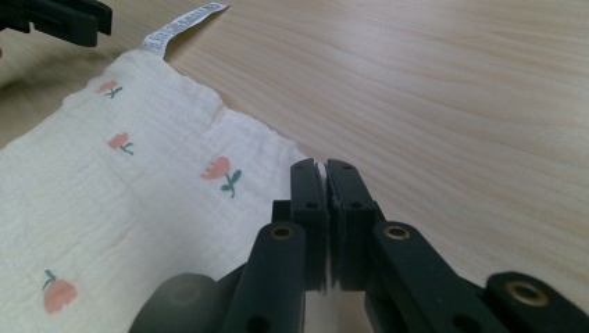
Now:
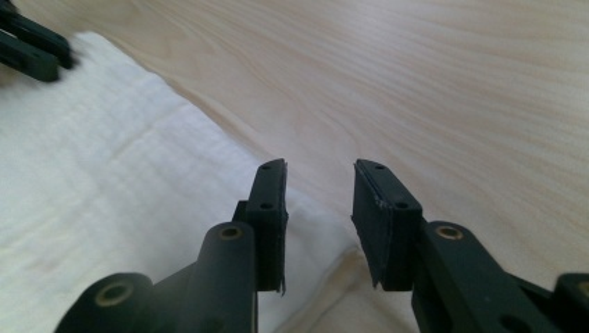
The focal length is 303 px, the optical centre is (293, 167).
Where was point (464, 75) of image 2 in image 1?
[472, 173]
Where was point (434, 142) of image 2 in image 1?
hidden
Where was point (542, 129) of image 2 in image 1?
[575, 255]
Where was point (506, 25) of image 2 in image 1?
[515, 109]
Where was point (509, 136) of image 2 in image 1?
[533, 262]
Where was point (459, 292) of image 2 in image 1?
on the gripper
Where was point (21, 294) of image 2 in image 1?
out of view
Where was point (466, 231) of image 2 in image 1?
on the gripper
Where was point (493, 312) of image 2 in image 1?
on the gripper
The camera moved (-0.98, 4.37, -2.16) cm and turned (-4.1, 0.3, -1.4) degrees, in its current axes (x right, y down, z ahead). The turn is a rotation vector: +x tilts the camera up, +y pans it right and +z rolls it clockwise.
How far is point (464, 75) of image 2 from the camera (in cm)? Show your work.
In image 1: (472, 173)
Lens distortion: small
Corrected for the turn = (472, 173) rotated by (4.1, -0.3, 1.4) degrees = (470, 156)
Disparity in y = 156 - 75 = 81 px
Pixels from centre = 156 - 167 = -11 px
Depth = (focal length × move down - pixels from centre × move ahead) / disparity = (303 × 4.37 - (-11) × (-2.16)) / 81 = (1324.11 - 23.76) / 81 = 1300.35 / 81 = 16.1 cm
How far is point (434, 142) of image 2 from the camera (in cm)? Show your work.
In image 1: hidden, so can't triangulate
Depth ≈ 14.2 cm
